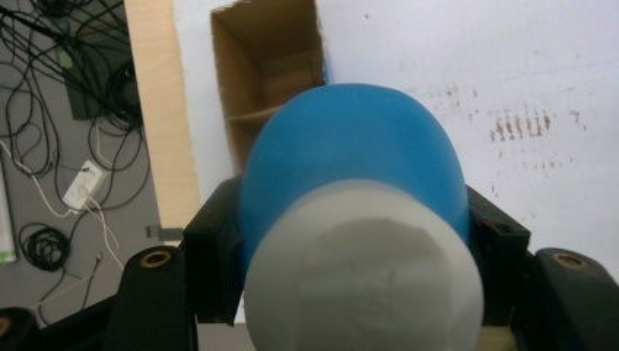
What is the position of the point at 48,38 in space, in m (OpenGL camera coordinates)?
(-1.051, 0.552, -1.268)

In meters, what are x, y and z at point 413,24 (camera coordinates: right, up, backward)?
(0.137, 0.199, -0.414)

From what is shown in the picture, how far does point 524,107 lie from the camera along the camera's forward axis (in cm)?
40.1

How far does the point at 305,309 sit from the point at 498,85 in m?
0.44

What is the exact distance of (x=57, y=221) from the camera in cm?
132.6

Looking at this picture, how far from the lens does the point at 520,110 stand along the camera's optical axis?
15.82 inches

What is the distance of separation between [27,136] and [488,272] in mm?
1775

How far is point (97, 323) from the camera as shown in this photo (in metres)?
0.07

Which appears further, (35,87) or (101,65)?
(35,87)

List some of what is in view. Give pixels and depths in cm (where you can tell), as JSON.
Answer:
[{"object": "white cap", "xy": [365, 269], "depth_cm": 5.9}, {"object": "blue bottle", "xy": [351, 168]}]

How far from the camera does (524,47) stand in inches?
15.59

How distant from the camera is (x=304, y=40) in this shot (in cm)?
39.9

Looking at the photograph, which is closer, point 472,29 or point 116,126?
point 472,29

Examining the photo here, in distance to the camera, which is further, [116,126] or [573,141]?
[116,126]

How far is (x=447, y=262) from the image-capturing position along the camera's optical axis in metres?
0.06

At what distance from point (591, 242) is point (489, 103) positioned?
21.9cm

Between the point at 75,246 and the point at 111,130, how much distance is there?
51.9 cm

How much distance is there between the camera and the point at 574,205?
401 millimetres
